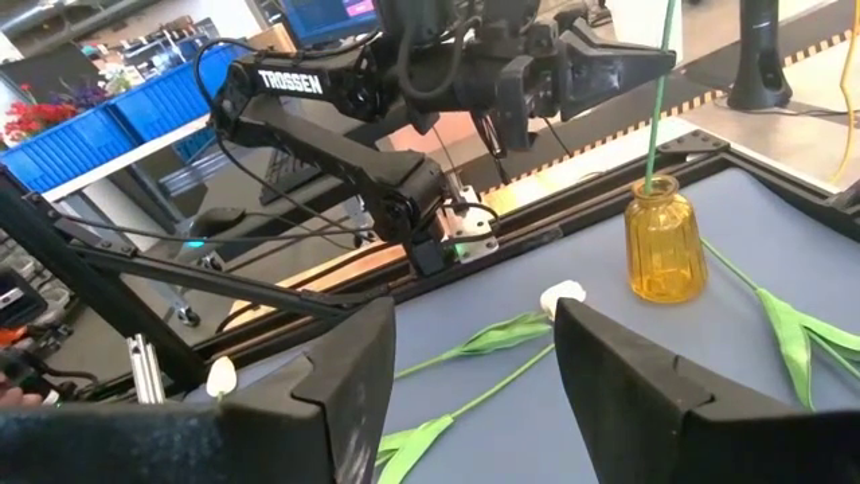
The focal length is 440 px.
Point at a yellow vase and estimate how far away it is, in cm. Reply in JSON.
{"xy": [667, 268], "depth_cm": 37.6}
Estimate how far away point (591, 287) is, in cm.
44.7
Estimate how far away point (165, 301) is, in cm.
285.8
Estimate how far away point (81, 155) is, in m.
1.875
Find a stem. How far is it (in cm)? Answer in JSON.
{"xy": [515, 375], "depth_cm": 39.6}
